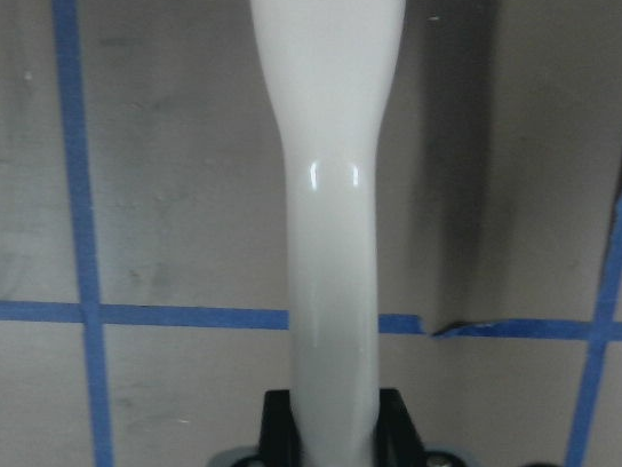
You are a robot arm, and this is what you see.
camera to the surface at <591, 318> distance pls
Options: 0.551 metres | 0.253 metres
0.253 metres
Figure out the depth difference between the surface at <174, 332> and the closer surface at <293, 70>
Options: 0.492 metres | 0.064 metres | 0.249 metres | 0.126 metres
0.126 metres
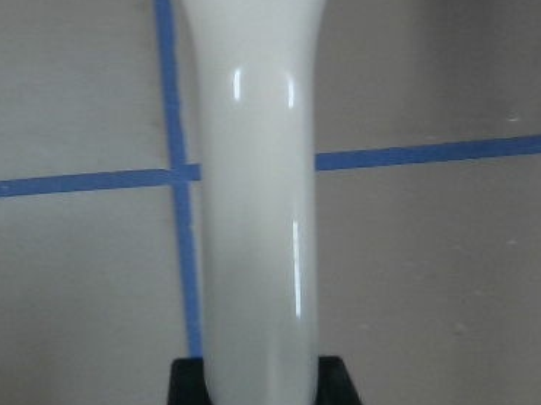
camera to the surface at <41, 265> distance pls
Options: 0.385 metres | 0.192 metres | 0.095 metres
0.385 metres
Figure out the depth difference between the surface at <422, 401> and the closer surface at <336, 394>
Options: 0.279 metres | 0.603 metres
0.279 metres
